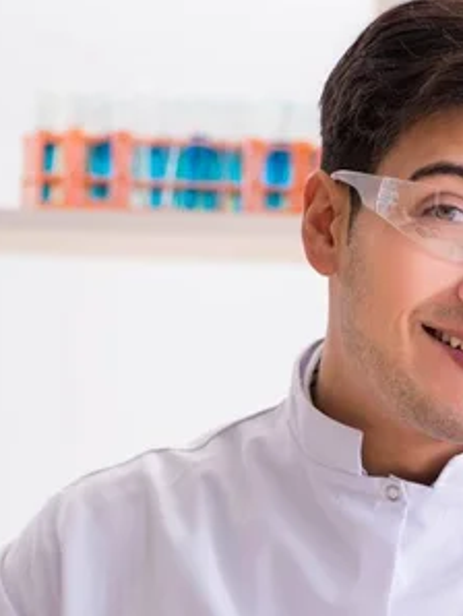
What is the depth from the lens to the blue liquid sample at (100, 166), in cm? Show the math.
Edges: (99, 140), (100, 201)
True size parallel to the image plane: about 7.7 cm
Size in pixels = sqrt((100 - 99)^2 + (201 - 140)^2) = 61 px
Focal length: about 2010 px
Depth = focal length * true size / size in pixels = 2010 * 7.7 / 61 = 253.7 cm
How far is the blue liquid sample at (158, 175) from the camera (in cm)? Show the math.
Edges: (160, 144), (155, 209)
True size parallel to the image plane: about 8.3 cm
Size in pixels = sqrt((160 - 155)^2 + (209 - 144)^2) = 65 px
Depth = focal length * true size / size in pixels = 2010 * 8.3 / 65 = 256.7 cm
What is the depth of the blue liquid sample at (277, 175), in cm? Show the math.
Edges: (279, 147), (276, 209)
True size parallel to the image plane: about 7.9 cm
Size in pixels = sqrt((279 - 276)^2 + (209 - 147)^2) = 62 px
Depth = focal length * true size / size in pixels = 2010 * 7.9 / 62 = 256.1 cm
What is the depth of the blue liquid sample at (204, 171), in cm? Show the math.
Edges: (201, 139), (201, 211)
True size parallel to the image plane: about 9.1 cm
Size in pixels = 211 - 139 = 72 px
Depth = focal length * true size / size in pixels = 2010 * 9.1 / 72 = 254.0 cm
